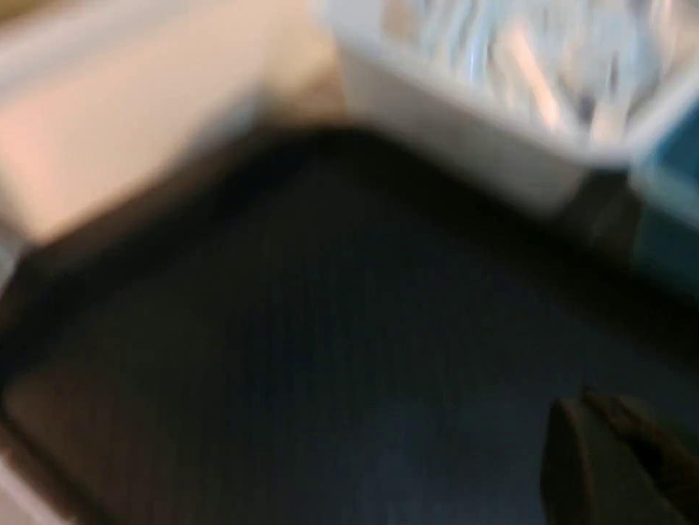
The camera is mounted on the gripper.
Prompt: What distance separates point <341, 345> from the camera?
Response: 351 mm

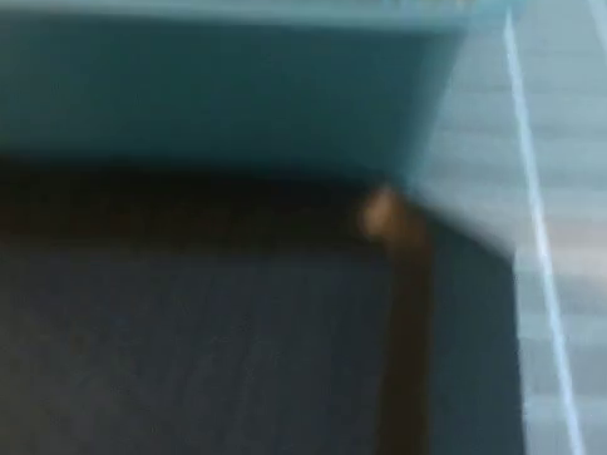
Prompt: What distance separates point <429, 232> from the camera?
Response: 362 mm

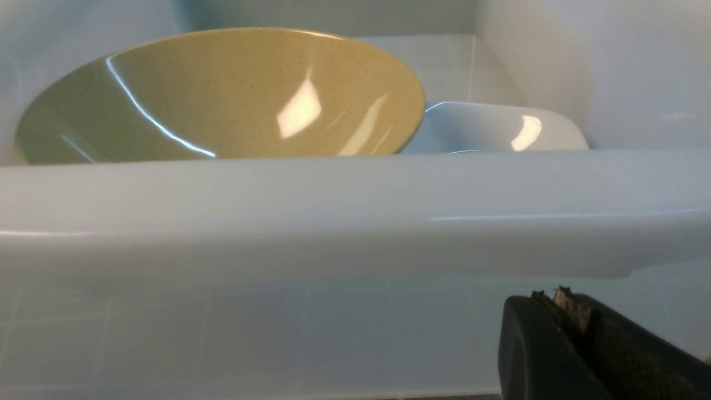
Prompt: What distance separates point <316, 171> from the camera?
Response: 137 mm

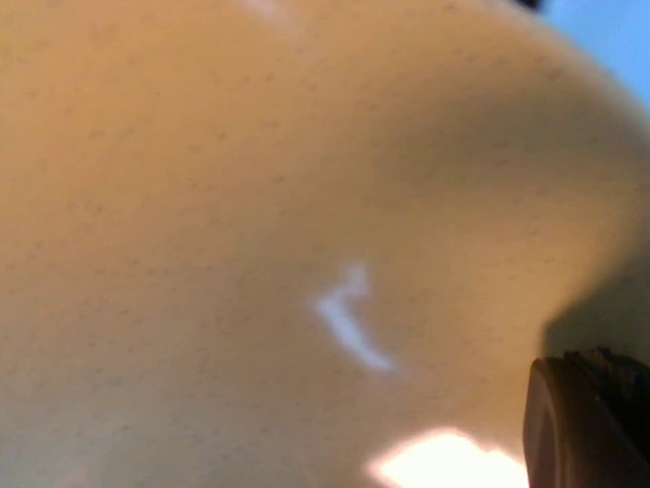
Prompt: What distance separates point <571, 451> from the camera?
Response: 85 mm

